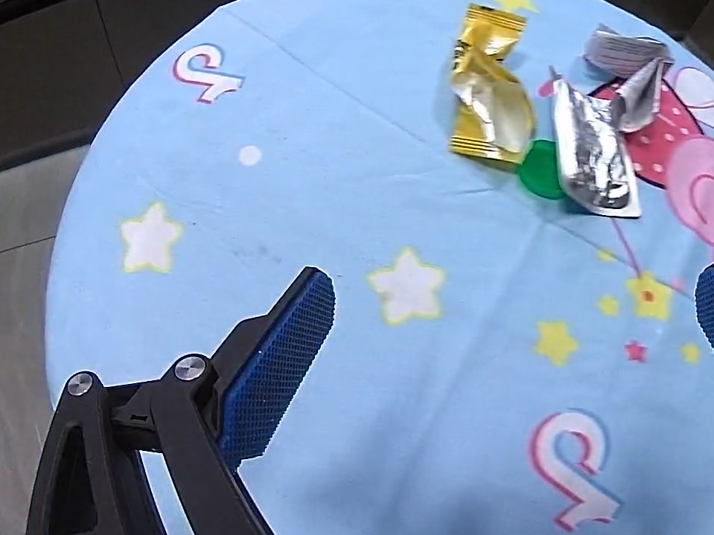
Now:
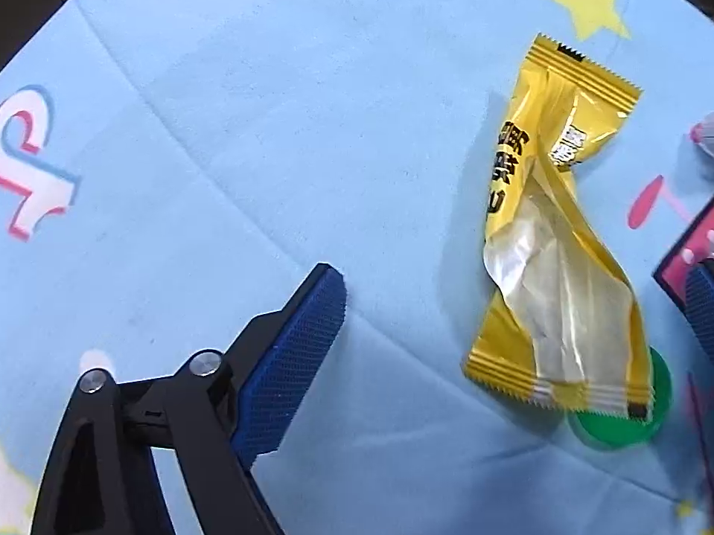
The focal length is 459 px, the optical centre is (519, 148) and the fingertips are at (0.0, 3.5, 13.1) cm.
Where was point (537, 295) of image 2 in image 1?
[483, 107]
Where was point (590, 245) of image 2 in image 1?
[510, 89]
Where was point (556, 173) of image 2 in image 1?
[487, 58]
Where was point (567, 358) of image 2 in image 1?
[504, 139]
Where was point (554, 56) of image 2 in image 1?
[479, 12]
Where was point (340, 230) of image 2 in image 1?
[381, 92]
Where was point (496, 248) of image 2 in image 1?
[456, 82]
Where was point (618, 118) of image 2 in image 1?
[516, 34]
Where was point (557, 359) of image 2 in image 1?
[497, 136]
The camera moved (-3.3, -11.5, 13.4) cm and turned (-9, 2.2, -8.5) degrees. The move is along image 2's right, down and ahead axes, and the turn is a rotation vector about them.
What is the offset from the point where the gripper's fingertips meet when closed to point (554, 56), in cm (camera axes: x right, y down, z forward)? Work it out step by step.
Same point in image 1: (479, 12)
Lens distortion: small
With the camera's turn undone = (479, 12) rotated by (9, -2.2, 8.5) degrees = (486, -78)
Parallax in y = -78 - 56 = -134 px
Pixels from centre = -78 - 148 = -226 px
Depth = (focal length × move down - pixels from centre × move ahead) / parallax = (459 × (-11.5) - (-226) × 13.4) / (-134) = (-5278.5 - (-3028.4)) / (-134) = -2250.1 / (-134) = 16.8 cm
Right of the camera = (x - centre x) × depth / focal length = (554 - 519) × 16.8 / 459 = 1.3 cm
Down from the camera = (y - centre y) × depth / focal length = (56 - 148) × 16.8 / 459 = -3.4 cm
Offset = (right, down, depth) - fingertips = (1.3, -3.4, 16.8) - (0.0, 3.5, 13.1) = (1.3, -6.9, 3.7) cm
Between the fingers? no
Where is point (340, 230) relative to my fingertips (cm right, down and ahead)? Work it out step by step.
Same point in image 1: (381, 92)
Lens distortion: small
With the camera's turn undone = (381, 92) rotated by (9, -2.2, 8.5) degrees = (372, -7)
Parallax in y = -7 - 230 = -237 px
Pixels from centre = -7 - 148 = -155 px
Depth = (focal length × move down - pixels from centre × move ahead) / parallax = (459 × (-11.5) - (-155) × 13.4) / (-237) = (-5278.5 - (-2077)) / (-237) = -3201.5 / (-237) = 13.5 cm
Right of the camera ≈ -5.6 cm
Down from the camera ≈ 2.6 cm
Offset = (right, down, depth) - fingertips = (-5.6, 2.6, 13.5) - (0.0, 3.5, 13.1) = (-5.6, -0.9, 0.4) cm
Between the fingers? no
